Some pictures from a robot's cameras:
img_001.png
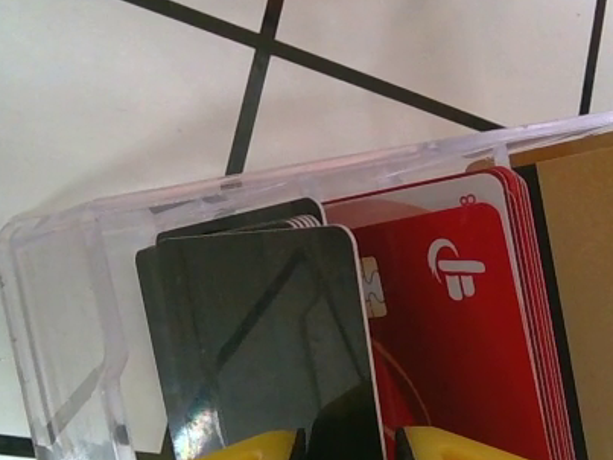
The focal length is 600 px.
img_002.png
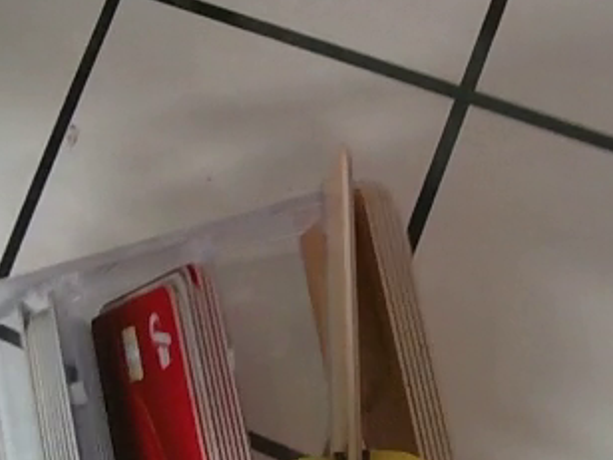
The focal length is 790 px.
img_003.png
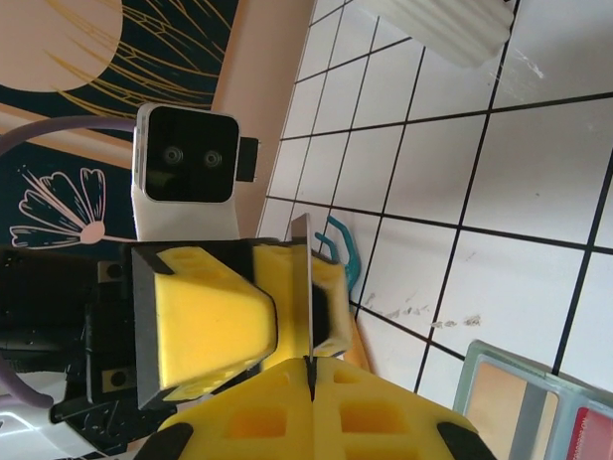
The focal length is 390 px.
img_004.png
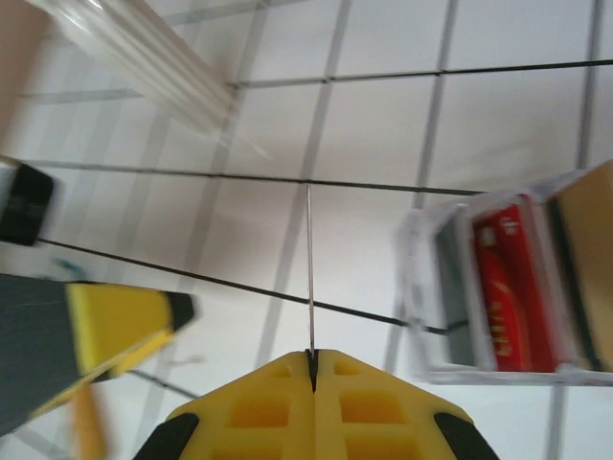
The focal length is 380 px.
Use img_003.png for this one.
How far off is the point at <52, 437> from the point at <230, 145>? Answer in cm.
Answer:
22.9 centimetres.
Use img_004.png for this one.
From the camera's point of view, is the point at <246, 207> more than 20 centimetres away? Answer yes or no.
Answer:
Yes.
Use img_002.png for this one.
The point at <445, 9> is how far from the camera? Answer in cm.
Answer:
20.0 centimetres.
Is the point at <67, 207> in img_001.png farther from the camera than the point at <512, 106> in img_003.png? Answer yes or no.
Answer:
No.
